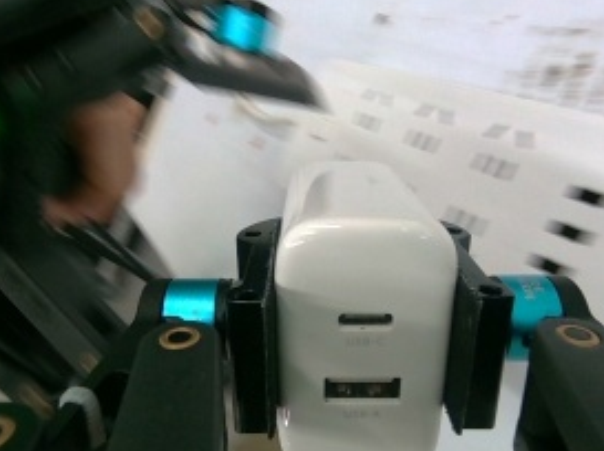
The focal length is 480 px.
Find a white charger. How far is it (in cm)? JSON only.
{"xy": [366, 250], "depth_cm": 7.9}
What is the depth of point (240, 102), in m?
0.429
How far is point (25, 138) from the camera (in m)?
0.129
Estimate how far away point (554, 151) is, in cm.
18.1
